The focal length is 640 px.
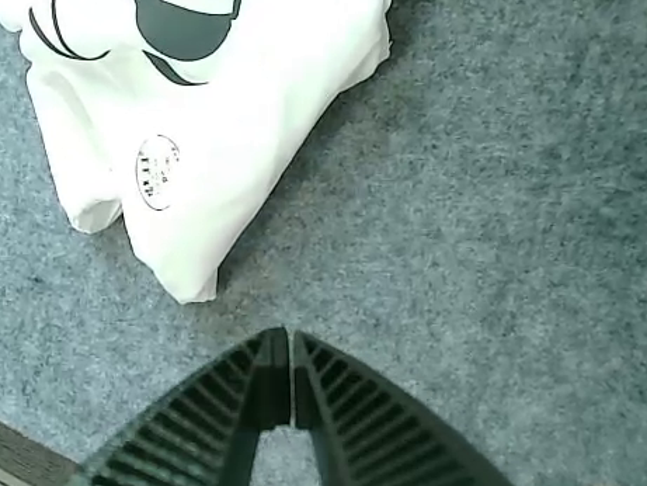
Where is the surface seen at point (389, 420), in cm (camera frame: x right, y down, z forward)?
(1.0, 2.8, 10.2)

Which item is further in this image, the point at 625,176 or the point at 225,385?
the point at 625,176

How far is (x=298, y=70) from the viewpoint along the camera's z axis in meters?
0.201

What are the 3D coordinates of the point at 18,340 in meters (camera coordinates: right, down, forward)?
(-0.125, 0.040, 0.262)

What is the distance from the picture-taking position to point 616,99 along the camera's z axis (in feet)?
0.670

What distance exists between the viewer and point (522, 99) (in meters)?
0.211

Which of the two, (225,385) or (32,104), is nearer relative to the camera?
(225,385)

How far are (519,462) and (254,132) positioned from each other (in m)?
0.138

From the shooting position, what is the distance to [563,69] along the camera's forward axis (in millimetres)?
208

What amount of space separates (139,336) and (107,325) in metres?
0.015

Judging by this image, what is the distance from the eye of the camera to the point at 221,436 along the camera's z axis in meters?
0.100

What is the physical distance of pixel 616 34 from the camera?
204 millimetres

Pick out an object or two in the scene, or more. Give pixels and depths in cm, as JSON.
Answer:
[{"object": "white shirt", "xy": [214, 58], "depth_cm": 21.0}]

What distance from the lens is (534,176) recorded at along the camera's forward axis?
210 millimetres

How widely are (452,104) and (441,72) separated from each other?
12 mm

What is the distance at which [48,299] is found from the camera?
25.8 centimetres

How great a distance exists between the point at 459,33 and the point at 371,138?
0.046 metres

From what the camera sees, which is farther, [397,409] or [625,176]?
[625,176]
